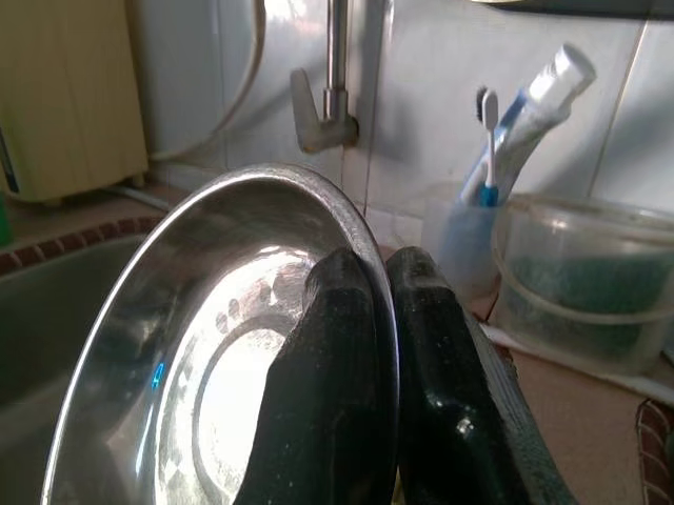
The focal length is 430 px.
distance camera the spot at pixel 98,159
48.3 cm
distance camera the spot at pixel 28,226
42.5 cm
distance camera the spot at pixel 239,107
47.2 cm
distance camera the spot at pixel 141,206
49.6 cm
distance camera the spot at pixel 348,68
38.5 cm
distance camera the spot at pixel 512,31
32.0 cm
